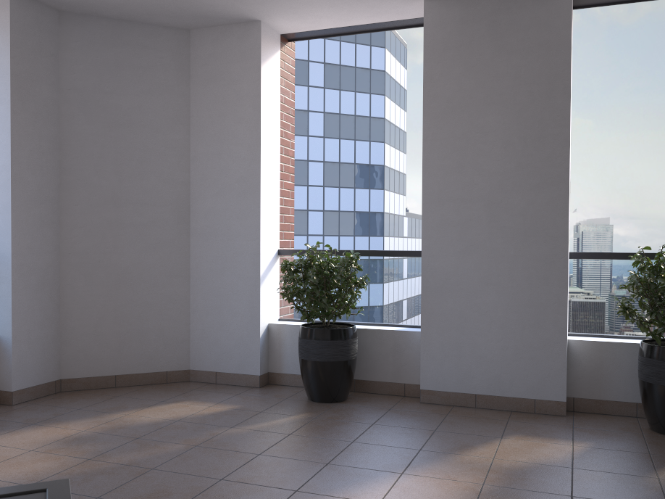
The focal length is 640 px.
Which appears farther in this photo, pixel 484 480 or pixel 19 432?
pixel 19 432

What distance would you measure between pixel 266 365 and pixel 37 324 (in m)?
1.75

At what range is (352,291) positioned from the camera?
4660 millimetres

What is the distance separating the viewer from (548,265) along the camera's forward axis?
4325mm

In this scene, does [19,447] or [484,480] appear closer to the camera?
[484,480]

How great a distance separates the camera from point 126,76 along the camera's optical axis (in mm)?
5115

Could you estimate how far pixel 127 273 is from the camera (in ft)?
16.8

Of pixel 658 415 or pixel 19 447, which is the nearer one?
pixel 19 447

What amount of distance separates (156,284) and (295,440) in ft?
6.86

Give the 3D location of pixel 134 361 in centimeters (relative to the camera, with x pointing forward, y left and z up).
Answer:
(516, 159, -90)

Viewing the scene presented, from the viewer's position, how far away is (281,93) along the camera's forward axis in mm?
5445

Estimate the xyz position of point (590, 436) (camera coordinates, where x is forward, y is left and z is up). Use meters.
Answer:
(3.84, -1.55, -1.13)

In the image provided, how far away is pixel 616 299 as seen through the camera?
13.6 ft

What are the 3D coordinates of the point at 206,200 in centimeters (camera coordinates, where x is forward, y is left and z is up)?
(528, 103, 40)

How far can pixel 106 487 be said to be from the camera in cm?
300

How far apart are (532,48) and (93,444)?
147 inches

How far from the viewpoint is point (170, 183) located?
17.3 feet

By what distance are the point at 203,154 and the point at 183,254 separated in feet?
2.76

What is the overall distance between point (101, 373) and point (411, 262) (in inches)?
102

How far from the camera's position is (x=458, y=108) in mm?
4539

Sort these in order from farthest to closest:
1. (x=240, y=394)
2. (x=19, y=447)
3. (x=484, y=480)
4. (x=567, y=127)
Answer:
1. (x=240, y=394)
2. (x=567, y=127)
3. (x=19, y=447)
4. (x=484, y=480)

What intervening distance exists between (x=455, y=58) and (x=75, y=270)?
3.25 m

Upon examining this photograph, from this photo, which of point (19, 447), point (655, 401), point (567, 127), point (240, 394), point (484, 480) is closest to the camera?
point (484, 480)
